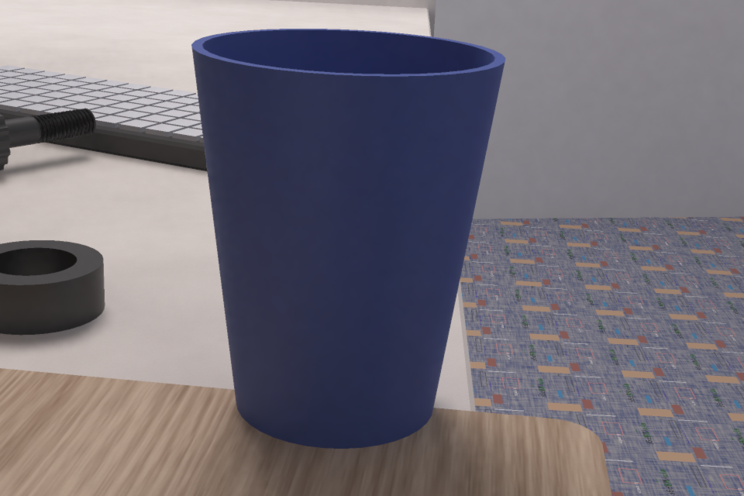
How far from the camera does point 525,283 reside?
10.736ft

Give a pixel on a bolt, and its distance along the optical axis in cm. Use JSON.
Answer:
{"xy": [43, 129], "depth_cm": 61.8}

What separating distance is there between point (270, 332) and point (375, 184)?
0.184 ft

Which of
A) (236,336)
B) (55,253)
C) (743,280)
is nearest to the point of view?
(236,336)

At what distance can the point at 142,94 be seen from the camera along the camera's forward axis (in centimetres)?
74.4

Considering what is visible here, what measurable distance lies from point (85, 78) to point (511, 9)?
302.7 centimetres

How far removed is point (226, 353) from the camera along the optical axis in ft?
1.282

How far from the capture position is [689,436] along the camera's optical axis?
239.1 cm

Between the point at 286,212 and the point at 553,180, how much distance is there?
365.9cm

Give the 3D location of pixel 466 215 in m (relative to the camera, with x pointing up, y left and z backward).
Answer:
(0.009, -0.027, -0.318)

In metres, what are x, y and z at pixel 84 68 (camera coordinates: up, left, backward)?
(0.150, 0.240, -0.930)

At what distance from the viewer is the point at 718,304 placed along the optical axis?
3.181m

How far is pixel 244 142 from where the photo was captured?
0.296 meters

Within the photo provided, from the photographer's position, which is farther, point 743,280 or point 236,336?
point 743,280

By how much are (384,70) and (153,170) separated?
0.960ft

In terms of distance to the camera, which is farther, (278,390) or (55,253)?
(55,253)

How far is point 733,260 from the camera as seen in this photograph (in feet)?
11.736

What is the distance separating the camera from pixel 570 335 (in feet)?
9.517
